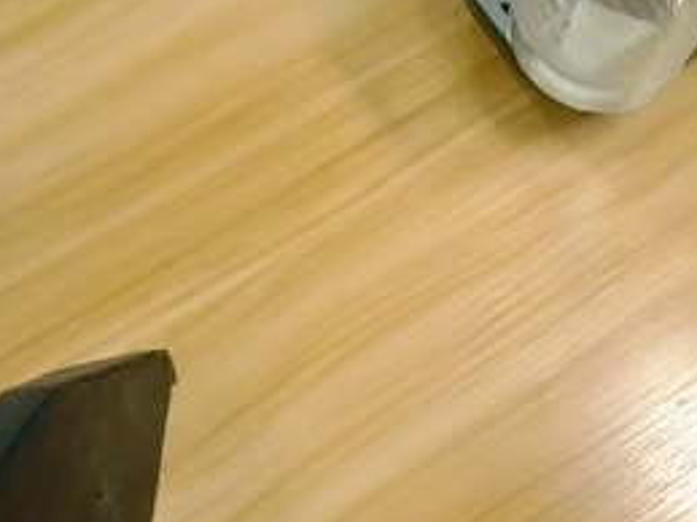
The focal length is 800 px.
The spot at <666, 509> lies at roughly 26.3 cm from the camera.
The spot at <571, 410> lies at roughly 27.7 cm from the camera.
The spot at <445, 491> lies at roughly 26.9 cm from the camera.
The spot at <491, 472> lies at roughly 27.1 cm from the camera.
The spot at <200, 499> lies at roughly 27.2 cm from the camera.
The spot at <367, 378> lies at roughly 28.4 cm from the camera.
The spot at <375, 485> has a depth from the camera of 27.1 cm.
